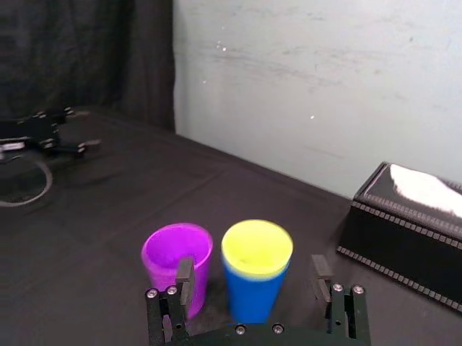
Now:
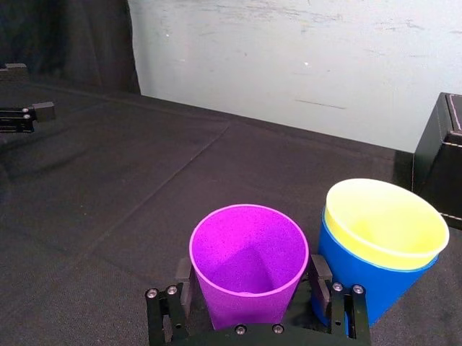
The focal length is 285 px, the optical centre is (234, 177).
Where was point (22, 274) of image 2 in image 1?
[60, 251]
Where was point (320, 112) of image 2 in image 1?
[322, 159]
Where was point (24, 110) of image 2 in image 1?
[80, 146]
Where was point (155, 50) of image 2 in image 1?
[194, 92]
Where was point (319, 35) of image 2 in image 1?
[323, 96]
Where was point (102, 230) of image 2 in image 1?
[114, 231]
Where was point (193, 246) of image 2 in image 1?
[147, 244]
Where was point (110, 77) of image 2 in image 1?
[155, 111]
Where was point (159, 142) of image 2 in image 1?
[171, 173]
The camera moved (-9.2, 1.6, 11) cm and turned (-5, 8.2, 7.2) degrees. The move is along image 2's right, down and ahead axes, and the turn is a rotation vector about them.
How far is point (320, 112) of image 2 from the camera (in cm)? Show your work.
In image 1: (322, 159)
Lens distortion: small
Without the rotation = (322, 159) rotated by (5, -8.2, -7.2) degrees = (275, 127)
Shift in x = 275 - 320 = -45 px
Pixels from centre = 275 - 234 = 41 px
Depth = (focal length × move right - pixels from centre × move ahead) / shift = (285 × (-9.2) - 41 × 11) / (-45) = (-2622 - 451) / (-45) = -3073 / (-45) = 68.3 cm
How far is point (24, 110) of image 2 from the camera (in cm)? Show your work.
In image 1: (80, 146)
Lens distortion: small
Without the rotation = (80, 146) rotated by (5, -8.2, -7.2) degrees = (16, 141)
Shift in y = 141 - 110 = 31 px
Pixels from centre = 141 - 177 = -36 px
Depth = (focal length × move down - pixels from centre × move ahead) / shift = (285 × 1.6 - (-36) × 11) / 31 = (456 - (-396)) / 31 = 852 / 31 = 27.5 cm
